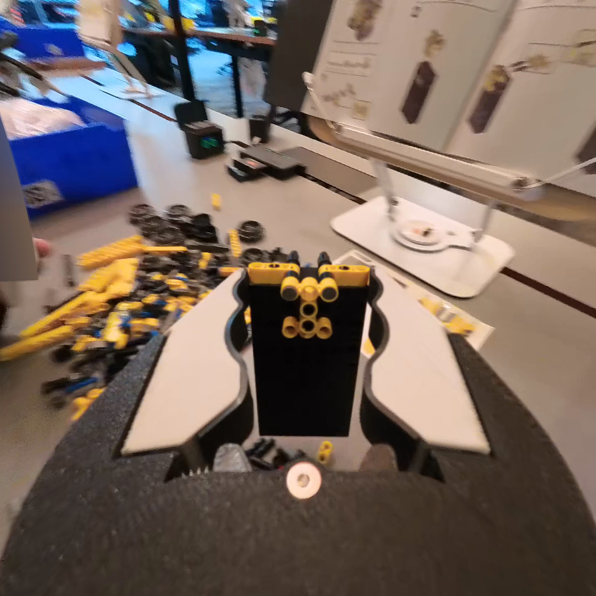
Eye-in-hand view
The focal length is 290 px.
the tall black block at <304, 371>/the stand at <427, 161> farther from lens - The stand.
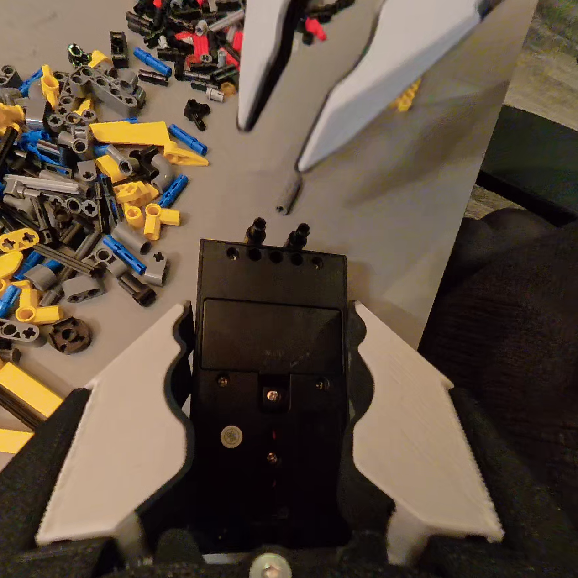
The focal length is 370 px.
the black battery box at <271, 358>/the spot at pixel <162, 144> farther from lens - The spot at pixel <162, 144>.
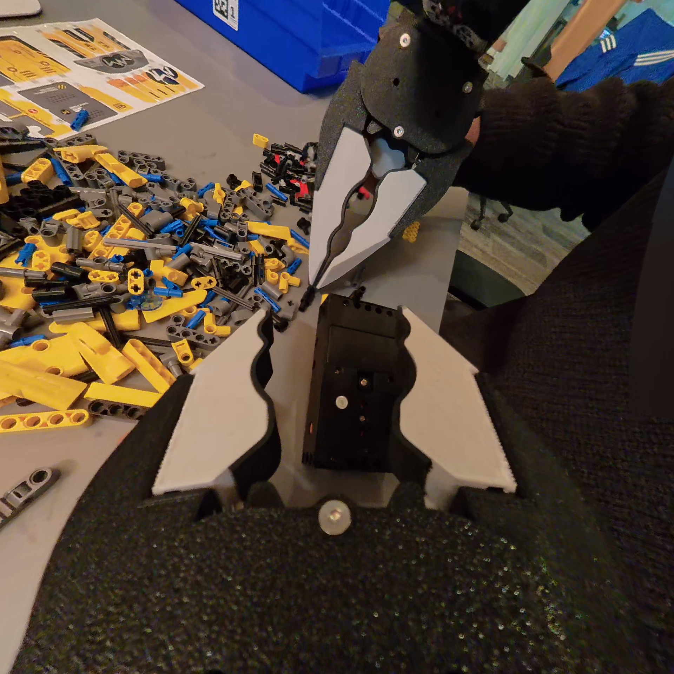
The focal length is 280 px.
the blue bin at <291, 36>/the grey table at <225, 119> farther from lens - The blue bin.
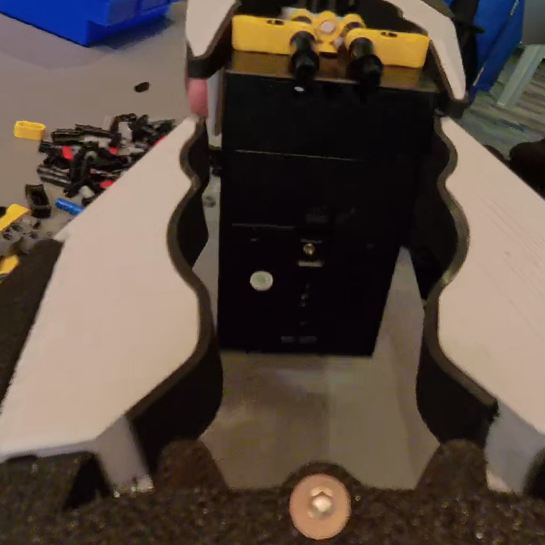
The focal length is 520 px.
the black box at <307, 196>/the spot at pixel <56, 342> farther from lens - The black box at <307, 196>.
